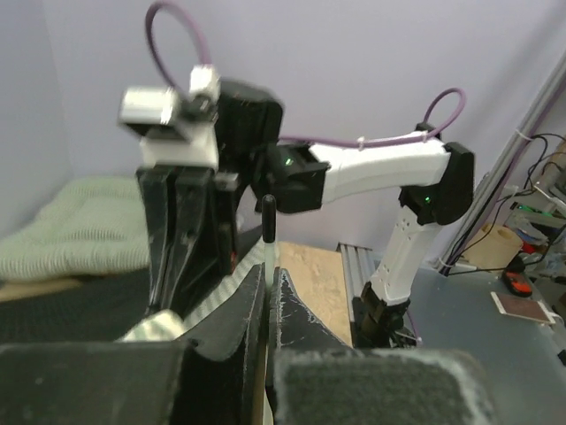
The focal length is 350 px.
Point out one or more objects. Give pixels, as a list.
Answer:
- thin pale pole [266,252]

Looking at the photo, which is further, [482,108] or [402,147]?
[482,108]

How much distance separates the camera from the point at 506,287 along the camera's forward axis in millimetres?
974

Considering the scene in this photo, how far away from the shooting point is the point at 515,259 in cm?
102.5

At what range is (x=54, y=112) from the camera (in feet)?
2.546

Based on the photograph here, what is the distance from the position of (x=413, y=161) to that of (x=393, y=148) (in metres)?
0.031

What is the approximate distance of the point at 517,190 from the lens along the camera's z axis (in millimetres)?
852

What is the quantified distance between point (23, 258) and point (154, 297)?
1.817ft

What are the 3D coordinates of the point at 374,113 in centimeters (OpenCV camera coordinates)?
(19.2, -22.6, 76.8)

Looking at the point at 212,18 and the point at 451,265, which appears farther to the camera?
the point at 451,265

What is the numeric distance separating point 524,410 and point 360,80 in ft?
2.434

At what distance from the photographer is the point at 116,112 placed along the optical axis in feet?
2.644

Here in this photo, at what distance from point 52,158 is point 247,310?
90.4cm

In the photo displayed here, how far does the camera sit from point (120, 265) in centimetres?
65.2

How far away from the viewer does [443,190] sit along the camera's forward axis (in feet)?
1.520

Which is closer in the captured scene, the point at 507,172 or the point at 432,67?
the point at 432,67

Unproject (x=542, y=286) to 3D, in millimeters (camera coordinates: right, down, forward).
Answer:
(791, 221, 1061)

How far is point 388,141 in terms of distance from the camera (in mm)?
433
